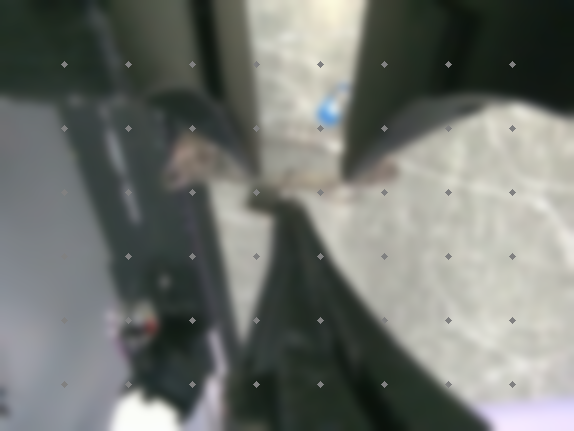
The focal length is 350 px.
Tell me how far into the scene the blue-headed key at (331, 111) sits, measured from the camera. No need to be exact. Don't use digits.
Four hundred seven millimetres

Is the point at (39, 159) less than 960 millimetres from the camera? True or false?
True

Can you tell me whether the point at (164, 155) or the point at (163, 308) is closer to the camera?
The point at (164, 155)

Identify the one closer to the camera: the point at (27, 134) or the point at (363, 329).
The point at (363, 329)

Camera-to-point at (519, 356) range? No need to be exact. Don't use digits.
Five hundred sixty-one millimetres

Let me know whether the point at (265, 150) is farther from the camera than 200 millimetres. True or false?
True

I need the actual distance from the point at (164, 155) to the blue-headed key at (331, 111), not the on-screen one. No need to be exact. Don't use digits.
Two hundred seven millimetres

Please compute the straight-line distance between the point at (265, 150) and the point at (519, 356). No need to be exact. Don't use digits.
Five hundred twenty-two millimetres

